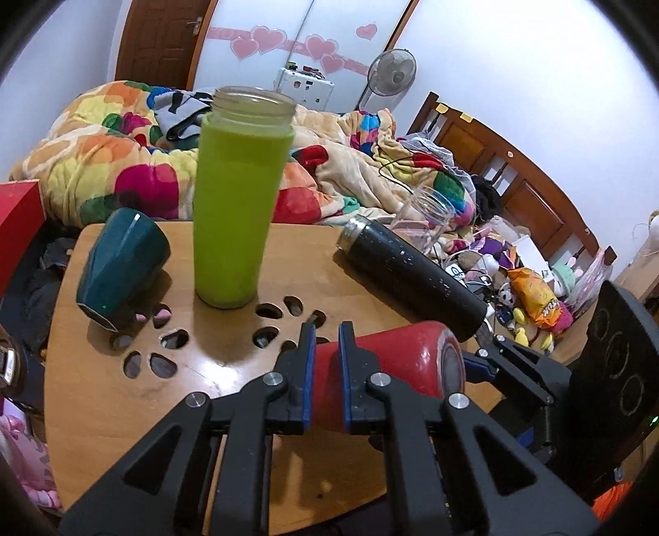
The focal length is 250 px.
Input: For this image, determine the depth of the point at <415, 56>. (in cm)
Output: Roughly 141.8 cm.
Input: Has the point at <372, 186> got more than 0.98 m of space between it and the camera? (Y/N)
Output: N.
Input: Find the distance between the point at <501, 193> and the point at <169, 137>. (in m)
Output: Roughly 1.469 m.
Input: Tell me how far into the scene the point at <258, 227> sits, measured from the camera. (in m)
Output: Roughly 0.177 m.
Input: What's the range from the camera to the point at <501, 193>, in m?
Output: Roughly 1.094 m.
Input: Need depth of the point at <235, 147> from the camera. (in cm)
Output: Roughly 12.3 cm.
